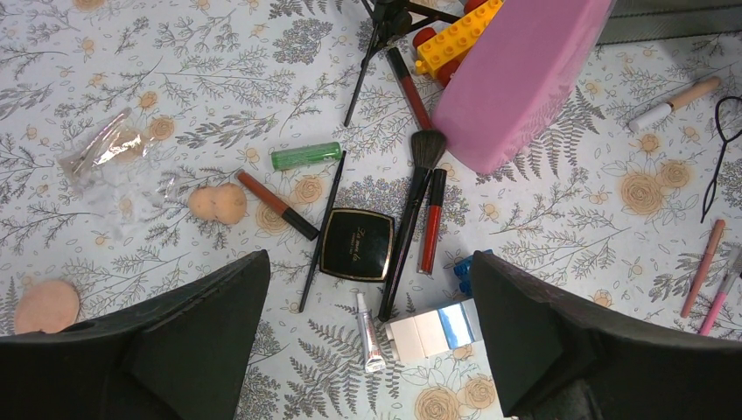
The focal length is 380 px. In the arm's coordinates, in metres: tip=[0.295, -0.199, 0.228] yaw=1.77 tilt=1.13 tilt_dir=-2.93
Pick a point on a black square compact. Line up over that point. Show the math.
Black square compact: at (359, 234)
Where the gripper would land: (373, 291)
Offset right in the image ~ -0.013 m
Offset up in the image ~ 0.051 m
Image right, in the arm's axes = (cos(yaw), sin(yaw)) = (cos(1.77), sin(1.77)) = (-0.198, 0.980)
Image up, in the arm's axes = (-sin(yaw), cos(yaw)) = (-0.980, -0.198)
Move = offset right * image right + offset up * image up = -0.013 * (-0.198, 0.980) + 0.051 * (-0.980, -0.198) = (-0.047, -0.023) m
Goal = tip + move = (0.295, -0.199) + (-0.047, -0.023) = (0.248, -0.222) m
Length of the move = sqrt((-0.047)**2 + (-0.023)**2) = 0.052 m
Lined up to begin with (within 0.02 m)? 0.052 >= 0.02, so no
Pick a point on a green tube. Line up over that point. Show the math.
Green tube: at (310, 155)
Where the gripper would land: (373, 291)
Offset right in the image ~ -0.063 m
Offset up in the image ~ 0.130 m
Image right, in the arm's axes = (cos(yaw), sin(yaw)) = (cos(1.77), sin(1.77)) = (-0.198, 0.980)
Image up, in the arm's axes = (-sin(yaw), cos(yaw)) = (-0.980, -0.198)
Move = offset right * image right + offset up * image up = -0.063 * (-0.198, 0.980) + 0.130 * (-0.980, -0.198) = (-0.115, -0.087) m
Goal = tip + move = (0.295, -0.199) + (-0.115, -0.087) = (0.180, -0.286) m
Length of the move = sqrt((-0.115)**2 + (-0.087)**2) = 0.144 m
Lined up to begin with (within 0.02 m)? 0.144 >= 0.02, so no
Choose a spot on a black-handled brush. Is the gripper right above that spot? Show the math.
Black-handled brush: at (429, 139)
Where the gripper would land: (373, 291)
Offset right in the image ~ 0.055 m
Offset up in the image ~ 0.146 m
Image right, in the arm's axes = (cos(yaw), sin(yaw)) = (cos(1.77), sin(1.77)) = (-0.198, 0.980)
Image up, in the arm's axes = (-sin(yaw), cos(yaw)) = (-0.980, -0.198)
Move = offset right * image right + offset up * image up = 0.055 * (-0.198, 0.980) + 0.146 * (-0.980, -0.198) = (-0.154, 0.025) m
Goal = tip + move = (0.295, -0.199) + (-0.154, 0.025) = (0.141, -0.174) m
Length of the move = sqrt((-0.154)**2 + 0.025**2) = 0.156 m
Lined up (within 0.02 m)? 0.156 >= 0.02, so no
